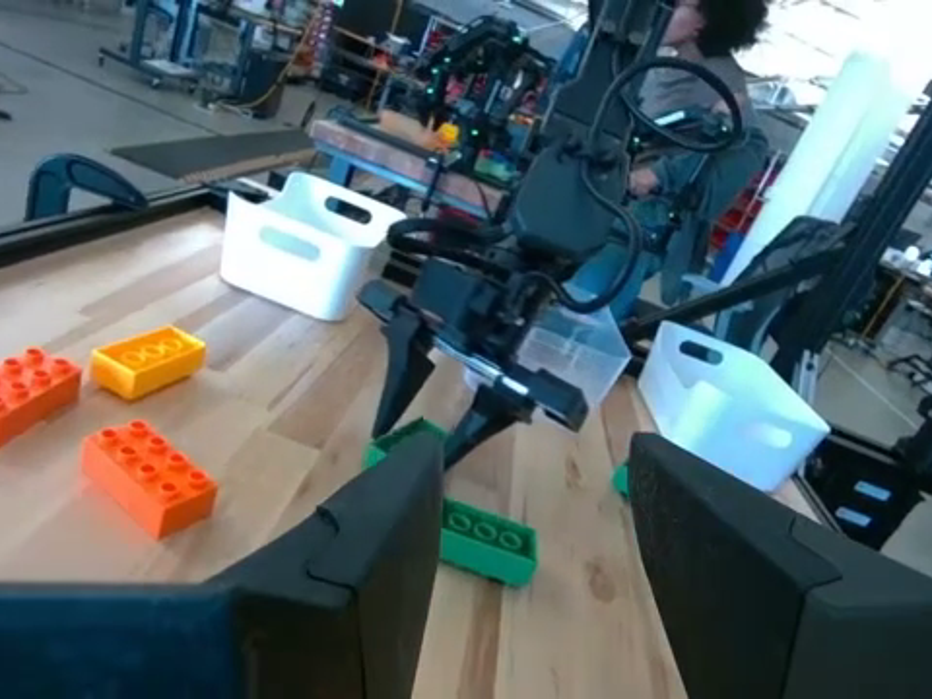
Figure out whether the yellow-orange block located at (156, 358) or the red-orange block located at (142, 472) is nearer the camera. the red-orange block
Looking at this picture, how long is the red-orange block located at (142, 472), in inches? About 2.7 inches, I think.
